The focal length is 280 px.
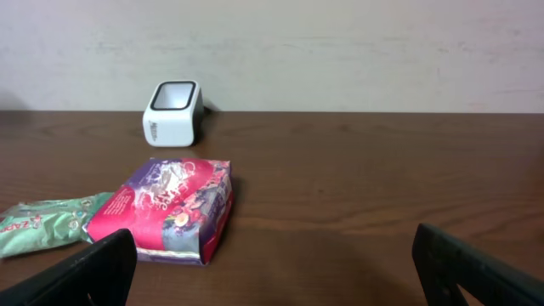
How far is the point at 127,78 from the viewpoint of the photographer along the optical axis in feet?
1.99

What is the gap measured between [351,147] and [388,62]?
20.1 centimetres

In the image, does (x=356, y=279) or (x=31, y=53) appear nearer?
(x=356, y=279)

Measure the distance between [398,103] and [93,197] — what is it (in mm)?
560

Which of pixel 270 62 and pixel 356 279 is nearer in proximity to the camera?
pixel 356 279

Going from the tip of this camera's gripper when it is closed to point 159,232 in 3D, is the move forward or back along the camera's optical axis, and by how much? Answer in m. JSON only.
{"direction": "forward", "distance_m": 0.160}

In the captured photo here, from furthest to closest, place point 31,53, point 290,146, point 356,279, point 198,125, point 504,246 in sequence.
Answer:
point 31,53 > point 198,125 > point 290,146 > point 504,246 > point 356,279

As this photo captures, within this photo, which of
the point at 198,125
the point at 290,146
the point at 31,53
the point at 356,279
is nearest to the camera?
the point at 356,279

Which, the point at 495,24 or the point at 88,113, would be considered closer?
the point at 495,24

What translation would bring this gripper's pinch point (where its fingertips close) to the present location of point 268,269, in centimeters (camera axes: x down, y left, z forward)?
(8.2, 0.1, 18.0)

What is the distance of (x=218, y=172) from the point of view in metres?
0.33

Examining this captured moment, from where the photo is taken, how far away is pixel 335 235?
0.31 m

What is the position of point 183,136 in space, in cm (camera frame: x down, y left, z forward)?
(-2.7, 14.9, 47.5)

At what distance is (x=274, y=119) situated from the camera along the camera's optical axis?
57.5 cm

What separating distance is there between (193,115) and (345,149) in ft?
0.87

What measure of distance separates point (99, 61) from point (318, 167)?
0.52 m

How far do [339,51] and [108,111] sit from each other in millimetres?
538

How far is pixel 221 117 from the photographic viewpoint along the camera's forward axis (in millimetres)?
594

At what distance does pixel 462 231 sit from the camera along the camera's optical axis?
0.30m

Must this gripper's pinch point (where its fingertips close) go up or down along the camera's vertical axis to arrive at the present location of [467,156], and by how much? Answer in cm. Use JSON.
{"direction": "up", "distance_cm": 2.7}

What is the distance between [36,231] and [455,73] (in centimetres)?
69.1

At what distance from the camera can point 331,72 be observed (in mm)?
555

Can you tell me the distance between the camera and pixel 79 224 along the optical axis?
11.33 inches

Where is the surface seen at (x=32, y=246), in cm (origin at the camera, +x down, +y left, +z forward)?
(9.8, 24.3, 28.0)

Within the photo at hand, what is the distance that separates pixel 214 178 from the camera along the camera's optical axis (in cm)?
31.5

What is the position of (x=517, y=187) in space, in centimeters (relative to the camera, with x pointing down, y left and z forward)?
(4.7, -33.0, 36.4)

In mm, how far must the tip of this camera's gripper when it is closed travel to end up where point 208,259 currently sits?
210
